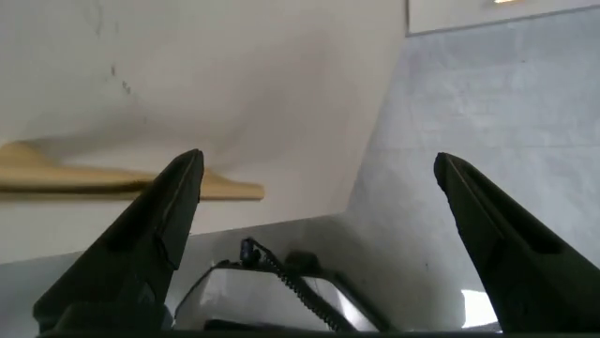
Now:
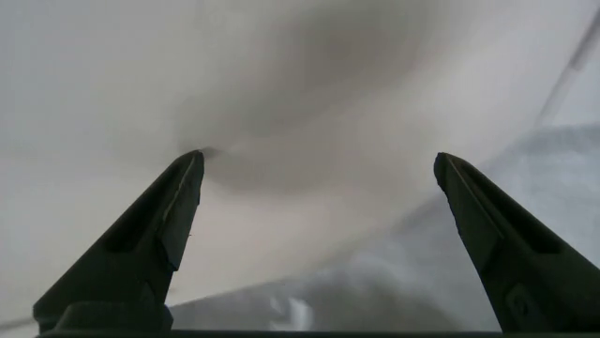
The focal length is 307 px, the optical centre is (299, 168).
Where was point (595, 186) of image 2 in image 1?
[440, 86]
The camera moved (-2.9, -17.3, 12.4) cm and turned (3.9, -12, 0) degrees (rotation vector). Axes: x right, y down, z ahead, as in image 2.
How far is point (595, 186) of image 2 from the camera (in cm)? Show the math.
Same point in image 1: (440, 86)
Lens distortion: small
Without the rotation = (440, 86) rotated by (-3.9, 12, 0) degrees = (524, 99)
Shift in y = 99 - 186 = -87 px
Pixels from centre = 99 - 168 = -69 px
Depth = (focal length * move down - pixels from centre * move ahead) / shift = (307 * (-17.3) - (-69) * 12.4) / (-87) = (-5311.1 - (-855.6)) / (-87) = -4455.5 / (-87) = 51.2 cm
